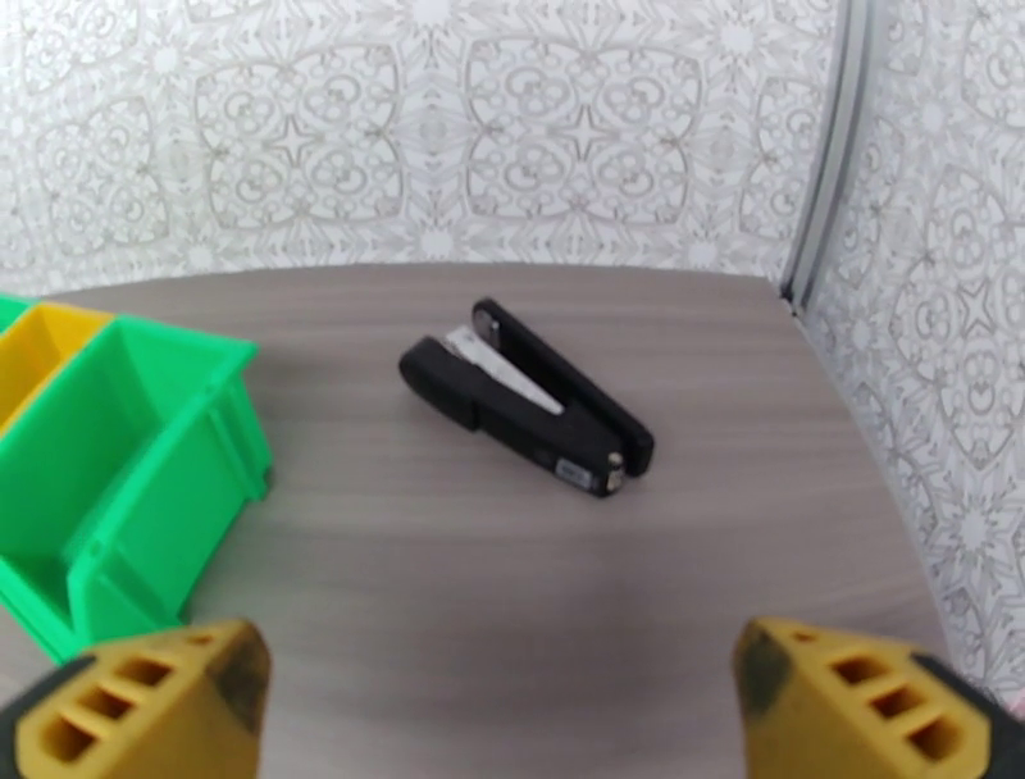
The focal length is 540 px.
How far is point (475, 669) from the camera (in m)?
0.200
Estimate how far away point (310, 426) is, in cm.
30.0
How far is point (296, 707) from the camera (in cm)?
18.0
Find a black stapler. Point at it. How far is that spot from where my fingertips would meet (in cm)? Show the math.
Where the fingertips would meet: pixel (521, 660), depth ≈ 9.0 cm
Black stapler: pixel (525, 397), depth ≈ 28.3 cm
Forward = object depth - fingertip depth = 28.3 - 9.0 = 19.3 cm
Right of the fingertips ≈ 0.6 cm
Down from the fingertips ≈ -4.7 cm
Straight-line distance = √(forward² + right² + down²) = √(19.3² + 0.6² + (-4.7)²) = 19.9 cm
